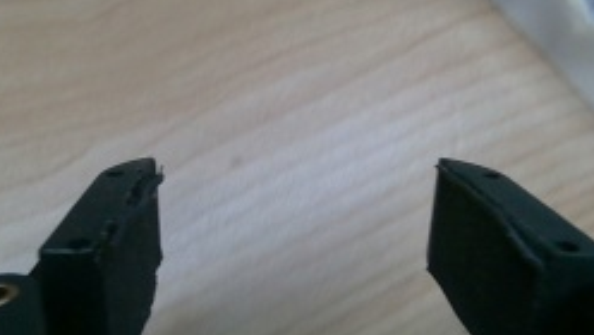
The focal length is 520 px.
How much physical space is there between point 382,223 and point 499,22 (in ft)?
0.31

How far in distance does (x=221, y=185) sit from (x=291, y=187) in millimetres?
19

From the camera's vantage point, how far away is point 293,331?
0.405ft

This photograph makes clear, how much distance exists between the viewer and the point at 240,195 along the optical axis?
0.457ft

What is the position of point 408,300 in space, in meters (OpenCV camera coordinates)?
(0.027, 0.033, 0.132)

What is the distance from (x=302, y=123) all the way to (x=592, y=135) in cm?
9.0

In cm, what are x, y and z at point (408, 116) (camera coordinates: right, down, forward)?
(3.3, -1.6, 16.2)

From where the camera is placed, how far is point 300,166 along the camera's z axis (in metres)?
0.15

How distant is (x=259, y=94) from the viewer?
0.16 meters

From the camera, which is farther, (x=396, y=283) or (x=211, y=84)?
(x=211, y=84)

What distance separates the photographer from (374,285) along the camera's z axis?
0.13 meters

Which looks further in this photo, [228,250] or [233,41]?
[233,41]

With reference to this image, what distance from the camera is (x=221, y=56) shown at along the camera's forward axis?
0.16 m

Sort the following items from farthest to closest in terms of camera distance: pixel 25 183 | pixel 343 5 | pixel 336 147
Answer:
pixel 343 5 → pixel 336 147 → pixel 25 183

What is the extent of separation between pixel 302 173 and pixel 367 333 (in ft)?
0.15

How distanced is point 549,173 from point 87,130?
134 millimetres

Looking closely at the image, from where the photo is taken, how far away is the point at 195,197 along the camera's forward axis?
0.14 metres

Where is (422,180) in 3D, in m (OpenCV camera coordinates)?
(0.035, 0.004, 0.151)

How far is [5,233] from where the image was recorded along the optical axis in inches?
4.86

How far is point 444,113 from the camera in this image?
16.4cm

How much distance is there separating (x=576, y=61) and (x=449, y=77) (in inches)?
1.55

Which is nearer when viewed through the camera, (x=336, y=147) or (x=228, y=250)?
(x=228, y=250)

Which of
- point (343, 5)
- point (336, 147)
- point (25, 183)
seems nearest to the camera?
point (25, 183)
